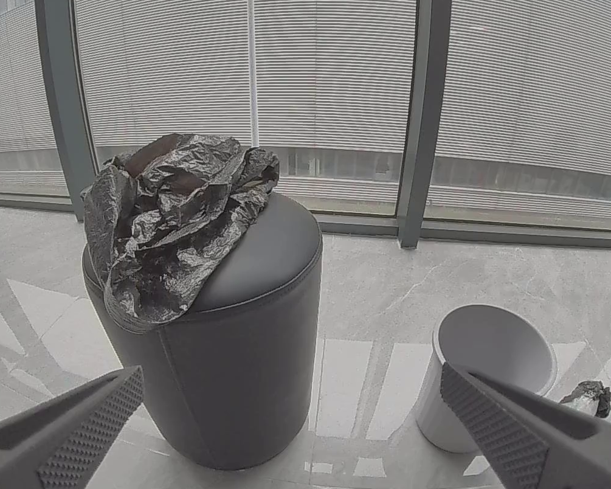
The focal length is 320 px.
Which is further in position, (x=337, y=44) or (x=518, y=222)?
(x=518, y=222)

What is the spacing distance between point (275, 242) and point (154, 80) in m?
1.097

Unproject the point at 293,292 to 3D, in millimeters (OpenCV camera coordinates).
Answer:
(-13, 54, 354)

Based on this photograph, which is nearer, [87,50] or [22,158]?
[87,50]

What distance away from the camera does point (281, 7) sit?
90.4cm

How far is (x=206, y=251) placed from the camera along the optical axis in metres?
0.338

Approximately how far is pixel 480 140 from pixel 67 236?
1756 mm

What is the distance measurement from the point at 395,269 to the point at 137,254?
93.3 centimetres

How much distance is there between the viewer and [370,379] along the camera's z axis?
72.2 cm

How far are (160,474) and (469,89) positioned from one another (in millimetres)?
1398

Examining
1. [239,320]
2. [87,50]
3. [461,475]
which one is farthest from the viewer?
[87,50]

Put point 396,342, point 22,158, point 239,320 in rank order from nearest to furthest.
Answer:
point 239,320 < point 396,342 < point 22,158

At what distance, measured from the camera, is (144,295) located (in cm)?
28.3

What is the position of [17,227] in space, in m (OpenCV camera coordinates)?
(-1.442, -0.051, 1.227)

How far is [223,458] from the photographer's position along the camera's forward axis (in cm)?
48.5

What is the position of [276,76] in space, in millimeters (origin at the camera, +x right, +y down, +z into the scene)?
(-99, -602, 1040)

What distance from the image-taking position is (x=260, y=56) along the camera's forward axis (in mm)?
1004

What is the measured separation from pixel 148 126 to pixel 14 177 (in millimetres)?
1047

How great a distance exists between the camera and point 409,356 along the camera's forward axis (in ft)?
2.546

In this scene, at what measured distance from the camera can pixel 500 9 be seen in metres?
0.807

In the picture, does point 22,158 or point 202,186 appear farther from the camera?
point 22,158

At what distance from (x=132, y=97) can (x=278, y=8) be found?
699 mm

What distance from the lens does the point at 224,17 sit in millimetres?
933
